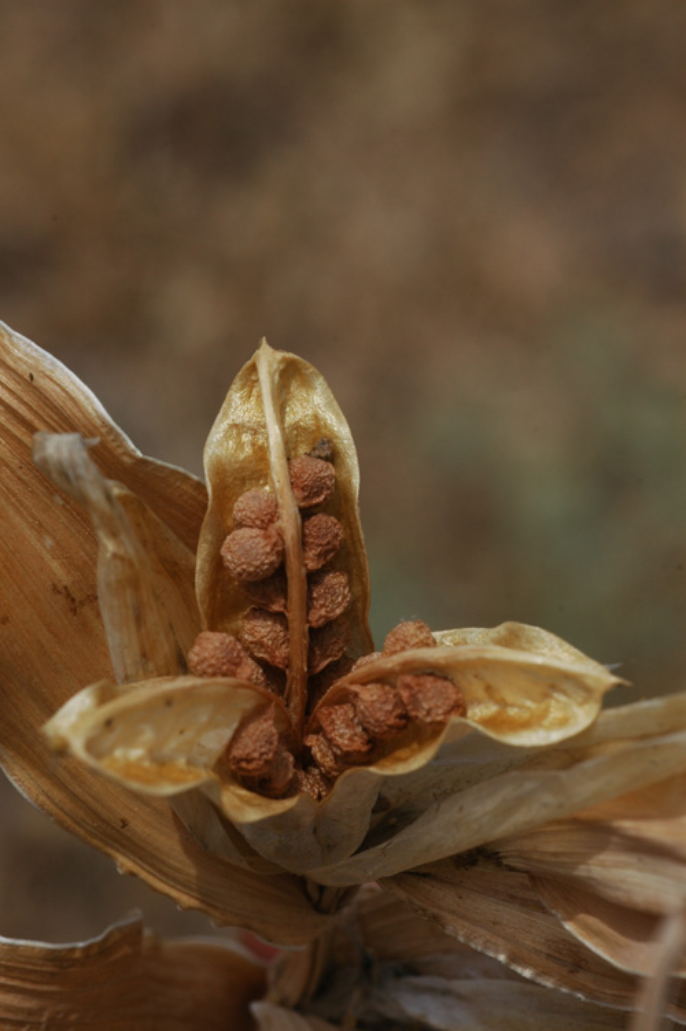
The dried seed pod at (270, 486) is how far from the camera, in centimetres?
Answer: The depth is 13.9 centimetres.
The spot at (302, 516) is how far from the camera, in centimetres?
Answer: The depth is 13.9 centimetres.
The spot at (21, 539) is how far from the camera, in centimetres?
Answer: The depth is 14.4 centimetres.
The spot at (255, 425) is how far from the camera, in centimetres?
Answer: The depth is 14.0 centimetres.
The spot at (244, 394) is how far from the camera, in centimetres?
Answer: The depth is 14.1 centimetres.
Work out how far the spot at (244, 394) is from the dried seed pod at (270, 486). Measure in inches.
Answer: approx 0.4 inches
